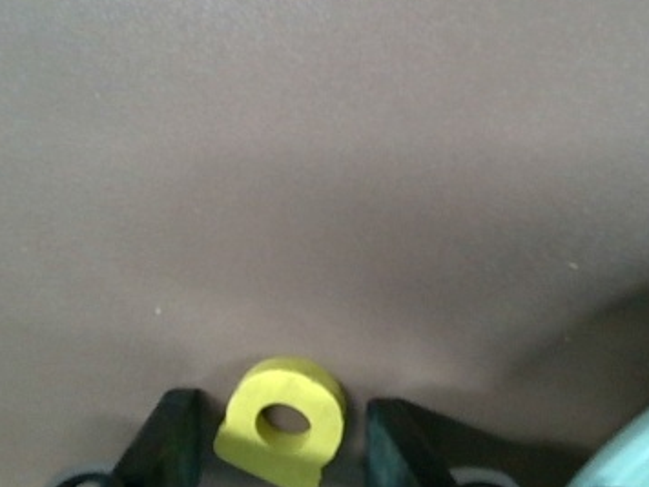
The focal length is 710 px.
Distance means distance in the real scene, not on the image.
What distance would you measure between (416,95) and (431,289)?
4.0cm

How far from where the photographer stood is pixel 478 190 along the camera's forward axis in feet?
0.47

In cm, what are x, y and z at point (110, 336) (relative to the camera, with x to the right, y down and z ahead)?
(-4.6, 2.0, 15.6)

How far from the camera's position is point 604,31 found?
5.22 inches

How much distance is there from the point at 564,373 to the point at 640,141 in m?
0.05

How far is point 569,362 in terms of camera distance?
148mm

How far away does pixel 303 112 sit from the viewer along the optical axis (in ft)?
0.46

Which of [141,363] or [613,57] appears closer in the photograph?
[613,57]

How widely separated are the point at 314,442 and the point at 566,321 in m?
0.06

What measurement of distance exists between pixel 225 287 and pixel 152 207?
0.075ft

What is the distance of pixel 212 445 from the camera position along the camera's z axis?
0.16m

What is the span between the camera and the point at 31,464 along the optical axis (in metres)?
0.17

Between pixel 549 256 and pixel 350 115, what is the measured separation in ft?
0.16

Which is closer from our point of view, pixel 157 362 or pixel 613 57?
pixel 613 57

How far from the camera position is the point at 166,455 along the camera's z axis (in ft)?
0.45

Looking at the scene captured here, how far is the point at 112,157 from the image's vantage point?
0.15m

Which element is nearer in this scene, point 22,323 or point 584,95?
point 584,95

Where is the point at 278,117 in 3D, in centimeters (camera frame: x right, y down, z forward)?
(-0.9, -2.6, 14.2)

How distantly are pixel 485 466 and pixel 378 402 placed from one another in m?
0.03

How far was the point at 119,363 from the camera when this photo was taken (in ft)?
0.52

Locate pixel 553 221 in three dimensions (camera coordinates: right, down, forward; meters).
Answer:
(0.046, -0.005, 0.142)
